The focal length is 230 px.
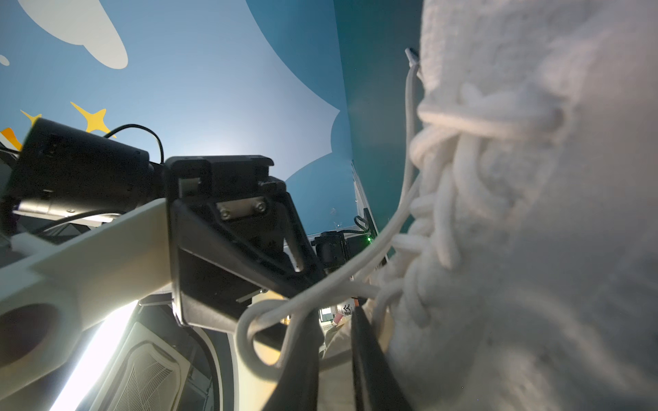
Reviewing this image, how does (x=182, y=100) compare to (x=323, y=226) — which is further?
(x=323, y=226)

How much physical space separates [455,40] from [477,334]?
7.7 cm

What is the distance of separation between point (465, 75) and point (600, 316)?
0.184ft

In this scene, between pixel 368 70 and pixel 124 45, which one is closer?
pixel 368 70

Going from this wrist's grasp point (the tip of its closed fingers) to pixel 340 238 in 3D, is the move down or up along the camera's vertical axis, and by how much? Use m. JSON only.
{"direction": "down", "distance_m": 0.057}

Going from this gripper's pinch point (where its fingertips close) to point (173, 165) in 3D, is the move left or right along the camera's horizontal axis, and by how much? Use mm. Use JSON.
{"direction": "left", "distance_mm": 84}

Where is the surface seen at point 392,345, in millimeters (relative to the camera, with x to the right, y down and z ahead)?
(19, 47, 73)

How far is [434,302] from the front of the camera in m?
0.066

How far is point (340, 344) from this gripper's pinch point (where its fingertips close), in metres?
0.013

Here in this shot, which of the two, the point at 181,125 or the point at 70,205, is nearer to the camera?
the point at 70,205

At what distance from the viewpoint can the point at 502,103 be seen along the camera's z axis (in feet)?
0.156

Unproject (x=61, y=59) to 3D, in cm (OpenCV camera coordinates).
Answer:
(-64.5, -28.3, 54.6)

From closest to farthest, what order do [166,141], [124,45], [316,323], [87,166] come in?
[316,323] → [87,166] → [124,45] → [166,141]

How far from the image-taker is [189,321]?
0.378 ft

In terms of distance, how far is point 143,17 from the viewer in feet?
1.701

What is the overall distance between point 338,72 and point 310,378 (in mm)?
630

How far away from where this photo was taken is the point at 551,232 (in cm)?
4.7

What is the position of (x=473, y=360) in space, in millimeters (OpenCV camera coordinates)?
(42, 48, 69)

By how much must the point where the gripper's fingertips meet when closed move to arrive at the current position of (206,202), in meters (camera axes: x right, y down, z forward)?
(-0.064, -0.044, 0.024)

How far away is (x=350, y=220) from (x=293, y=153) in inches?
12.94

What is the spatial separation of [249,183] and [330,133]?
582 mm

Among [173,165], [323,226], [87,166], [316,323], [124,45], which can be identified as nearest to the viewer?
[316,323]

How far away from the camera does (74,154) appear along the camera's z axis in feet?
0.466

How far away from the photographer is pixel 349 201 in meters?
0.841

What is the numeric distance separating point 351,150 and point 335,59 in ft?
0.814

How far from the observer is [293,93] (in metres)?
0.630

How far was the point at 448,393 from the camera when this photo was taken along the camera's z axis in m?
0.073
